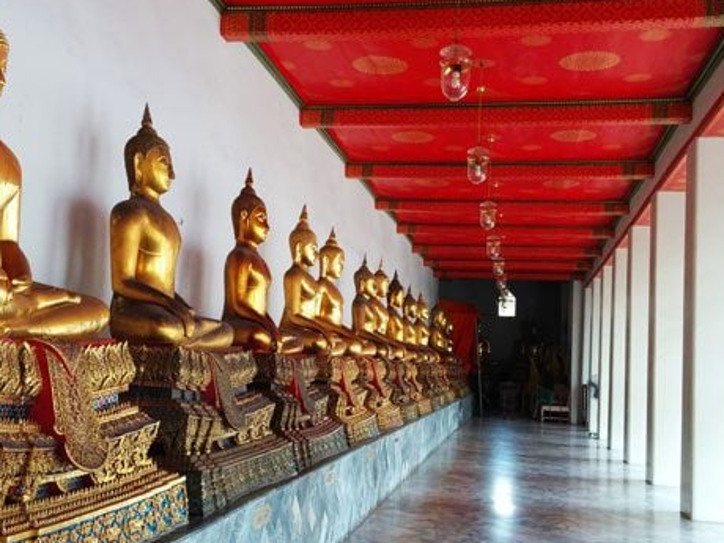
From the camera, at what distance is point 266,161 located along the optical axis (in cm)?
702

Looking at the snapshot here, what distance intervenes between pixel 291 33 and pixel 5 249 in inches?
140

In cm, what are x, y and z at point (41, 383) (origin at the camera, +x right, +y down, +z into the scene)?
(-84, 29, 228)

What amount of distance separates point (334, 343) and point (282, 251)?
1.71 meters

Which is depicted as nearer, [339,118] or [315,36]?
[315,36]

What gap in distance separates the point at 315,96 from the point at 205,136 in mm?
2552

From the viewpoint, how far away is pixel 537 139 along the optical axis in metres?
9.24

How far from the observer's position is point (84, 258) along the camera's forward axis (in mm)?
4162

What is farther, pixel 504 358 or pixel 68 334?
pixel 504 358

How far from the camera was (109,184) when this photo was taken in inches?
171

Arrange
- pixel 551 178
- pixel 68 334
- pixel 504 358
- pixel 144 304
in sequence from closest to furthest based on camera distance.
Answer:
pixel 68 334, pixel 144 304, pixel 551 178, pixel 504 358

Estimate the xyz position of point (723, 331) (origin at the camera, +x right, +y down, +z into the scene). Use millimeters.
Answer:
(2707, 451, 6749)

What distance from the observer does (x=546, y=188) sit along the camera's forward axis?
11.6 meters

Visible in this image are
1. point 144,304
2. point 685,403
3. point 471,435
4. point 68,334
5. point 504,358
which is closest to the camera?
point 68,334

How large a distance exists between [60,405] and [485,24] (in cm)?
413

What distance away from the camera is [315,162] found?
29.0ft

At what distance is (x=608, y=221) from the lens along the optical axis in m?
13.8

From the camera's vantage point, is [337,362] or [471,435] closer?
[337,362]

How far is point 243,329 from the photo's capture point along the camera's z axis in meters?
4.77

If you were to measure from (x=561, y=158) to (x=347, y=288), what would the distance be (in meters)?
2.96

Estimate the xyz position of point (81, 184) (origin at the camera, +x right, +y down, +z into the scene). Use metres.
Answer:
(-1.31, -0.41, 4.09)

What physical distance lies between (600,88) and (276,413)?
4.53 m

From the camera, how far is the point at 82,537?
2234mm
